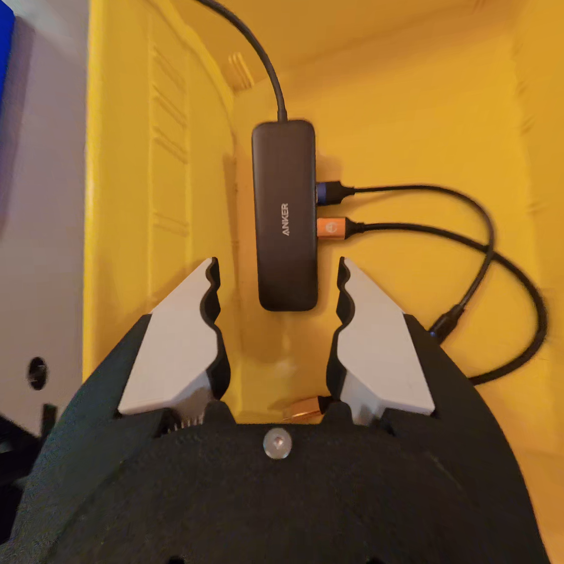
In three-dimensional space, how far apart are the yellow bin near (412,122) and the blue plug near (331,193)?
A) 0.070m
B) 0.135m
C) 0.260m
A
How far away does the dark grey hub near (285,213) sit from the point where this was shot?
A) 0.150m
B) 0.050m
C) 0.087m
A
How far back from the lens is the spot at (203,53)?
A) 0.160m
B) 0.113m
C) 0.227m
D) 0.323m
A
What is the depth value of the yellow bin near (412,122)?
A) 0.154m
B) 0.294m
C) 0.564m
A
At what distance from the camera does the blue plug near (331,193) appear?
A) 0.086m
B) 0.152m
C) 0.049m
B
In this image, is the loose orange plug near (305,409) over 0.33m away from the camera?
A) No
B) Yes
A
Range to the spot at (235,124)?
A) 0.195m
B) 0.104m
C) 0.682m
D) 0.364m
A
